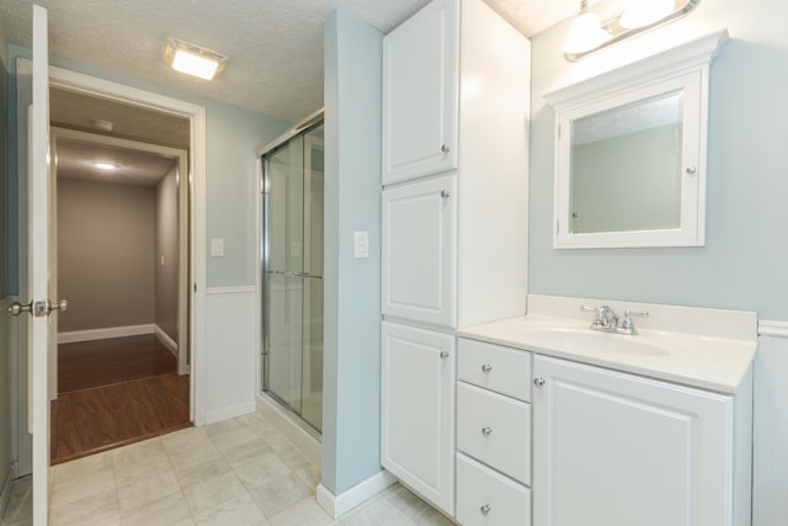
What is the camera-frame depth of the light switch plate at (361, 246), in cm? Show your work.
Edge pixels: (361, 230), (361, 258)
Physical size across the line of sight ≈ 12.5 cm
Size in the image = 258 − 230 = 28 px
Focal length ≈ 350 px
Depth = focal length × physical size / size in the image = 350 × 12.5 / 28 = 156.2 cm
